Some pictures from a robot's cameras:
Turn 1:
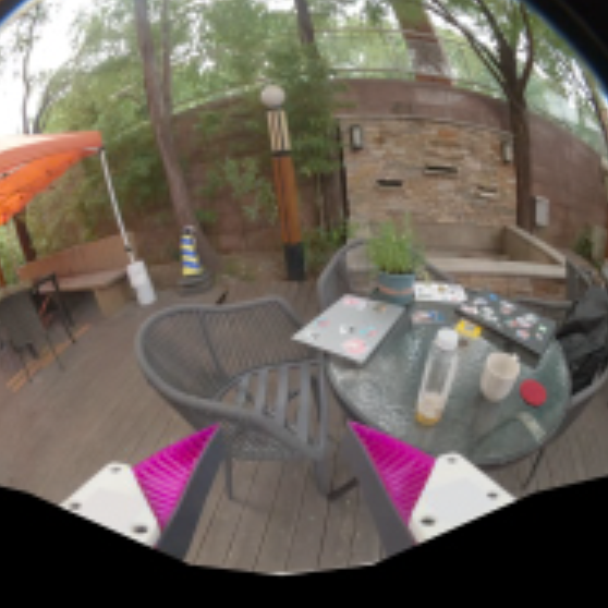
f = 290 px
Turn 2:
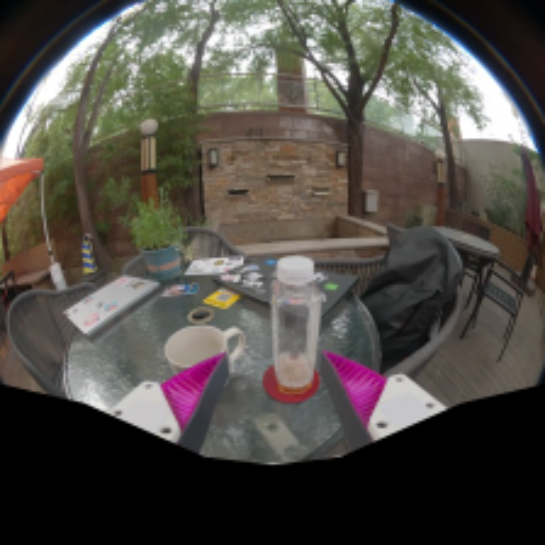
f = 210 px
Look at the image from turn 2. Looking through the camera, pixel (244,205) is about 11.4 ft away.
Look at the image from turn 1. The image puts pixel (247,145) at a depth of 9.8 ft.
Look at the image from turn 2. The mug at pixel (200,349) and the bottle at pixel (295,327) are 0.6 ft apart.
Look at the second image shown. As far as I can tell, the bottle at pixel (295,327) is 0.7 ft from the camera.
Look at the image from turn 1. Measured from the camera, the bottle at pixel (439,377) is 1.5 ft away.
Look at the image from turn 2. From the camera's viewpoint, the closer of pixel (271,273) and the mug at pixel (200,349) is the mug at pixel (200,349).
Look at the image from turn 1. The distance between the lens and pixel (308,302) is 9.2 ft.
